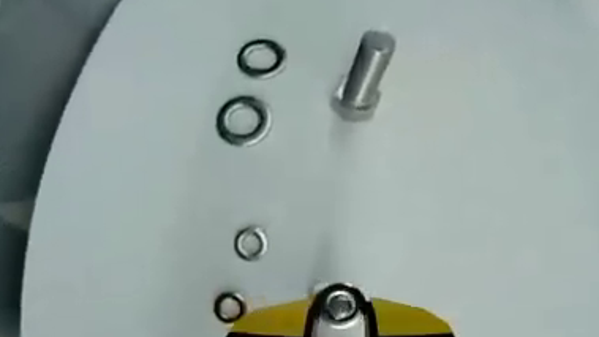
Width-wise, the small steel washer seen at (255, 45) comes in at 0.035 m.
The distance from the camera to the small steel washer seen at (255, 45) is 0.236 m.
